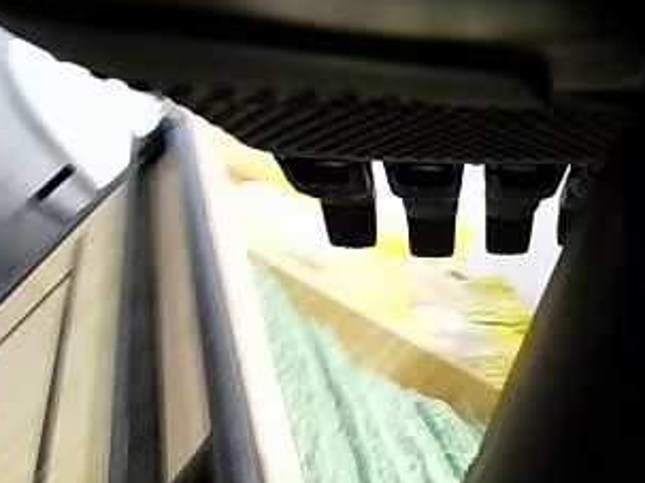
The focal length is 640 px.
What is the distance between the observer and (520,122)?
0.068m

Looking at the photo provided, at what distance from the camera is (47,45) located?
0.221 ft

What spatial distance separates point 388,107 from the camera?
0.071 metres

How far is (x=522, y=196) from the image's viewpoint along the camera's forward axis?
124 millimetres

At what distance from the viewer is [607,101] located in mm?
58

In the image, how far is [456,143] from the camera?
0.260 feet

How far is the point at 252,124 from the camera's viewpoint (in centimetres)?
8.7

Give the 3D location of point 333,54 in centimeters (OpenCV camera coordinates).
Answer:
(0.1, -1.6, 5.9)

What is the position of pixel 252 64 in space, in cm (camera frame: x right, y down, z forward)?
(-0.6, -1.6, 6.4)

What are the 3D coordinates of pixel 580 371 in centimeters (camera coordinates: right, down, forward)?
(2.2, 1.1, 5.2)

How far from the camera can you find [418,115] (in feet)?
0.235

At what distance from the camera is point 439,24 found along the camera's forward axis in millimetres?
54
